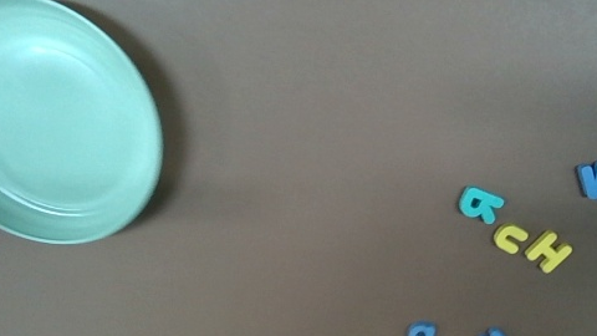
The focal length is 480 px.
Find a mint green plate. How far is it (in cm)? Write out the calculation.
Location: (55, 135)
Edges: (54, 3), (54, 242)
Apparent span = 242 − 3 = 239 px
Physical span ≈ 19.4 cm
Depth = focal length × physical span ÷ apparent span = 480 × 19.4 ÷ 239 = 39.0 cm
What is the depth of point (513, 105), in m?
0.392
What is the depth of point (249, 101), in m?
0.392
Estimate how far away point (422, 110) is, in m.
0.394
